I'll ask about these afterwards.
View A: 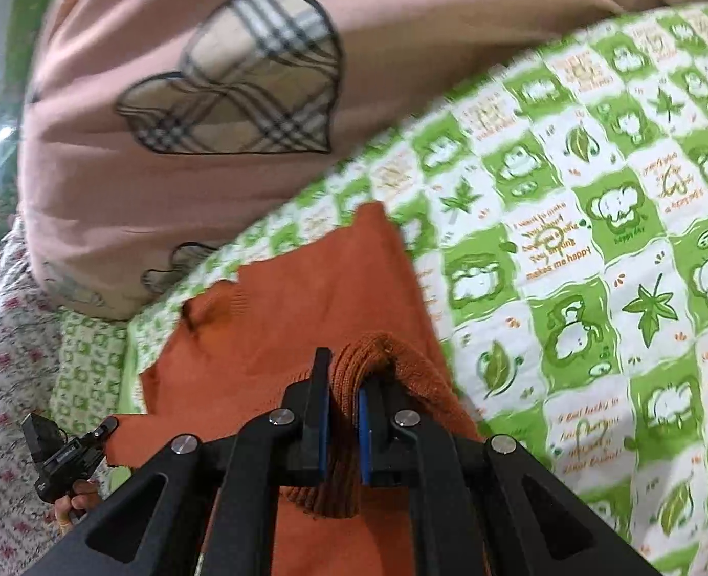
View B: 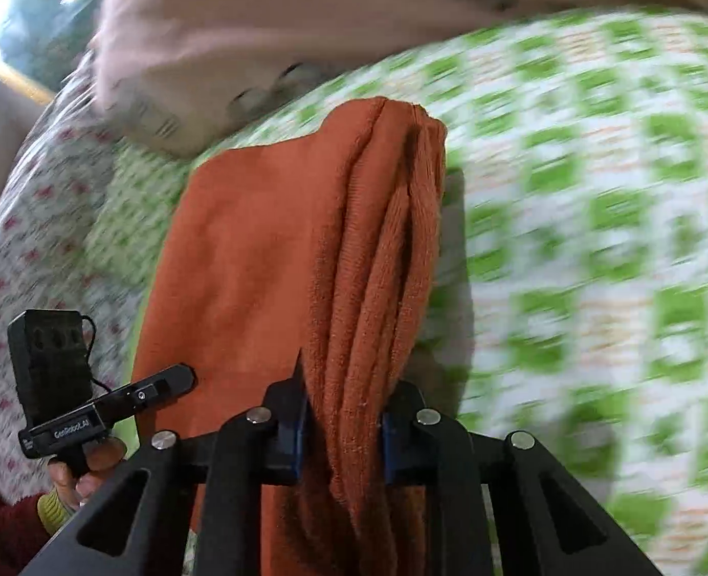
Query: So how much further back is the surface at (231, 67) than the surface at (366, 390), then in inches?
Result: 7.8 inches
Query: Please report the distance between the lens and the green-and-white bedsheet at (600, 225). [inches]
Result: 4.6 inches
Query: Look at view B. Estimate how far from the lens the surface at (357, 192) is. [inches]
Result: 3.7 inches
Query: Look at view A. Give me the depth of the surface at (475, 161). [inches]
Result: 6.5 inches
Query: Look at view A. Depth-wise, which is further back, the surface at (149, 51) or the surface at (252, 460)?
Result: the surface at (149, 51)
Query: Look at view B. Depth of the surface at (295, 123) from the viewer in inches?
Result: 12.1 inches
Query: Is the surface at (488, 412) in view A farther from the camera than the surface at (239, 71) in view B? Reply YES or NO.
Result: NO
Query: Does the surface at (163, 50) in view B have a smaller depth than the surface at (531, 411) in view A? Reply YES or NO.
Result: NO
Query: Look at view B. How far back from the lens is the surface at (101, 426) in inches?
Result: 5.6 inches
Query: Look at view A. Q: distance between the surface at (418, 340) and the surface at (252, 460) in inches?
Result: 4.1 inches
